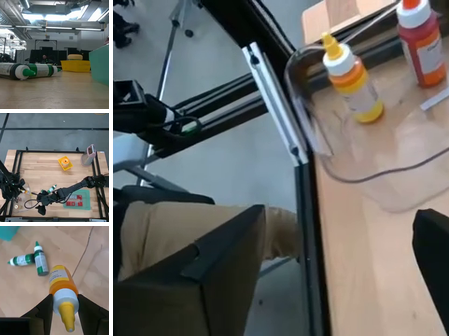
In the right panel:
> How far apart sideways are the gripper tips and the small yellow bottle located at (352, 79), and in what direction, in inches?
1.1 right
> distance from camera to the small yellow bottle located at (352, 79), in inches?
11.5
